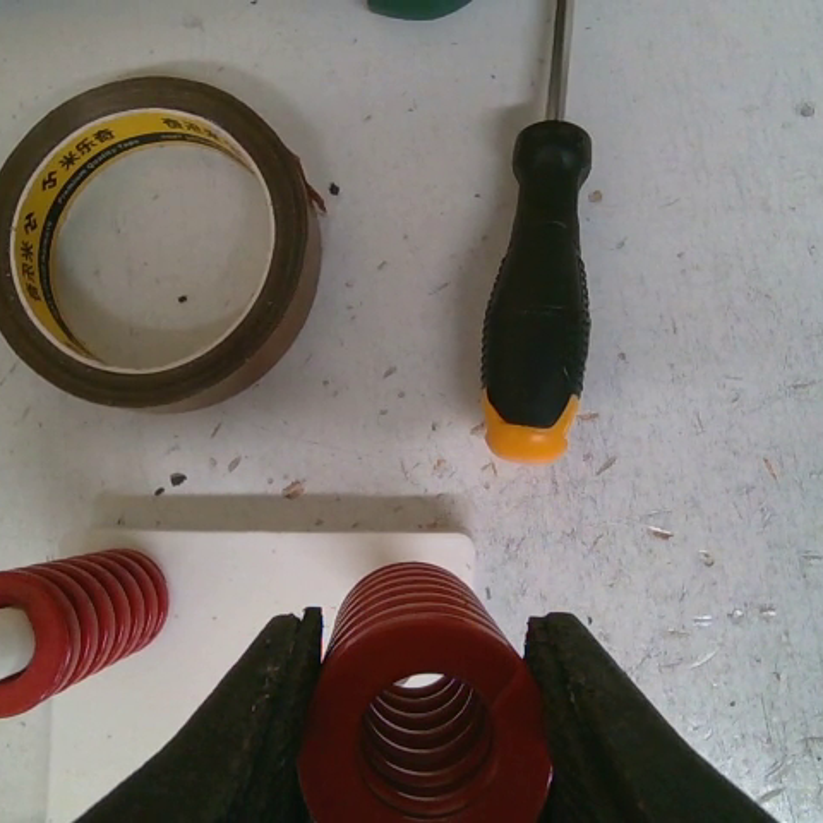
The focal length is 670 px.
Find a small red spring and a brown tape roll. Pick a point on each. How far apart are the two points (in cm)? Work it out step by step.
Small red spring: at (95, 607), depth ≈ 15.4 cm
Brown tape roll: at (120, 119), depth ≈ 19.9 cm
Offset across the image ≈ 13.5 cm
Depth offset = 19.9 − 15.4 = 4.5 cm
Total distance = √(offset across the image² + depth offset²) = √(13.5² + 4.5²) = 14.2 cm
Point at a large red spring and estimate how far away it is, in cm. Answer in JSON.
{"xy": [453, 746], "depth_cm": 9.1}
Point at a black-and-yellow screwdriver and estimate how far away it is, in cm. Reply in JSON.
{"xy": [537, 316], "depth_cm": 17.6}
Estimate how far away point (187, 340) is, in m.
0.209
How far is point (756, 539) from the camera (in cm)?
19.5
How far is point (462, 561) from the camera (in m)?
0.194
